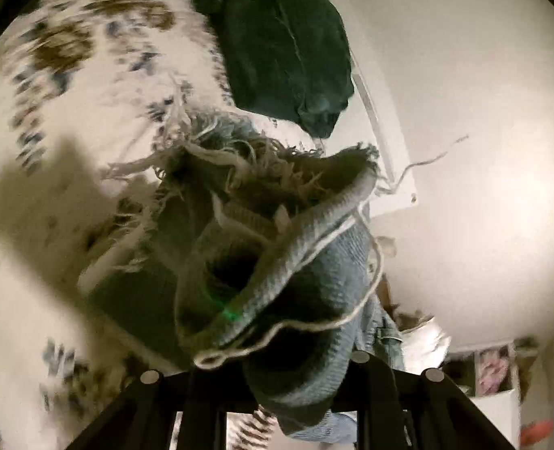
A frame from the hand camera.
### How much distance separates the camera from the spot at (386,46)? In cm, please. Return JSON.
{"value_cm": 91.7}

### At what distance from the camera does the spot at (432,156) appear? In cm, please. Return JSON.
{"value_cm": 113.8}

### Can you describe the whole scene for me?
A bunched-up piece of greyish-blue cloth with frayed edges and loose threads is in the middle of the view, just above two black gripper fingers. Behind it is a pale fabric with a dark floral pattern, with a dark green cloth lying near the top. A pale wall and some blurry items fill the right side.

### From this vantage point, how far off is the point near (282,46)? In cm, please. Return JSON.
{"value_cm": 65.1}

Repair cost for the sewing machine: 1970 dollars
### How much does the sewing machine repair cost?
The sewing machine repair costs 1970 dollars.

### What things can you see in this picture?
Crumpled and folded cloth, patterned fabric, black gripper fingers, a pale wall

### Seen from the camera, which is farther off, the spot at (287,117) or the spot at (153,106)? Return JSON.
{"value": "spot at (287,117)"}

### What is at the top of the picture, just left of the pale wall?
A dark green piece of cloth

